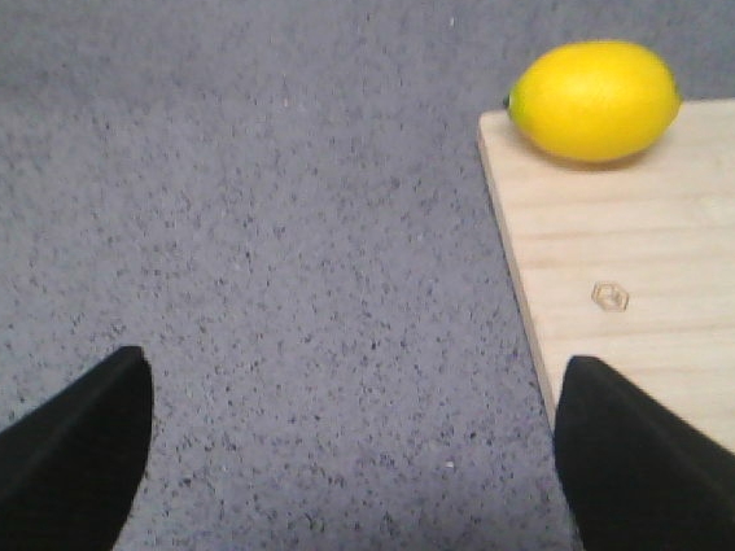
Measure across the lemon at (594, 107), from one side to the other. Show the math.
Real size ≈ 6.4 cm
Edge pixels: (587, 41), (601, 162)
Apparent size = sqrt((601 - 587)^2 + (162 - 41)^2) = 122 px
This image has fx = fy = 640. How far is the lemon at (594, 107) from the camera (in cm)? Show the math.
Depth = focal length * real size / apparent size = 640 * 6.4 / 122 = 33.6 cm
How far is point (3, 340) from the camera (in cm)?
32.0
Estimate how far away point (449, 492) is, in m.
0.272
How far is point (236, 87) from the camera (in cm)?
43.9
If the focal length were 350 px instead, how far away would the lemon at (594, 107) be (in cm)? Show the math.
Depth = focal length * real size / apparent size = 350 * 6.4 / 122 = 18.4 cm
